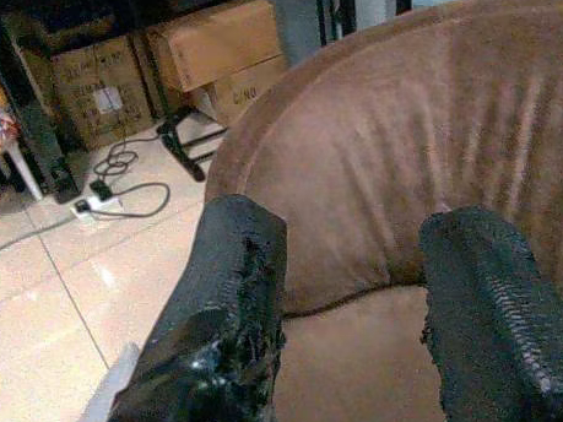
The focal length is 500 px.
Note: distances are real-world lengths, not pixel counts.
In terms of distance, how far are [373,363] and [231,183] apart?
0.875 ft

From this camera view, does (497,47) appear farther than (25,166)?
No

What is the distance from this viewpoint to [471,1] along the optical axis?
0.590 meters

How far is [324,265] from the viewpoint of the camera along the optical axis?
63.7cm

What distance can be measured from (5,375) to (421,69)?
1124 mm

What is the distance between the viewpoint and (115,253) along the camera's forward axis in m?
1.455

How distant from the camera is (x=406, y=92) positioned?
1.928 ft

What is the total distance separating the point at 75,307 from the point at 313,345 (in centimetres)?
89.0

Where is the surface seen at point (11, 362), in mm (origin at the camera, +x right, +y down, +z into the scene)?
(-615, 344, 1218)

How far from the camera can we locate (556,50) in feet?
1.708

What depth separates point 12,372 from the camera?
119.5 cm

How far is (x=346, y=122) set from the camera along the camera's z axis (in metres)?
0.595

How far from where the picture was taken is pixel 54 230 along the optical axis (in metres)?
1.594

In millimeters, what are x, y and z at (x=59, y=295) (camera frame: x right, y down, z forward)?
(-574, 216, 1361)

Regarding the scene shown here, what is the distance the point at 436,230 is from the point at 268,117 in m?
0.511

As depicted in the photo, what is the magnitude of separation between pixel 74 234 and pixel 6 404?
54.7 cm

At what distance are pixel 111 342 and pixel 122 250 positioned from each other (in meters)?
0.322

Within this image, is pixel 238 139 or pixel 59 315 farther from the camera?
pixel 59 315

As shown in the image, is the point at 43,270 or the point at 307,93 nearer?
the point at 307,93

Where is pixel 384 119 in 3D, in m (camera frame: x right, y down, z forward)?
(0.125, -0.110, 0.593)

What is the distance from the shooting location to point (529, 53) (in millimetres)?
536
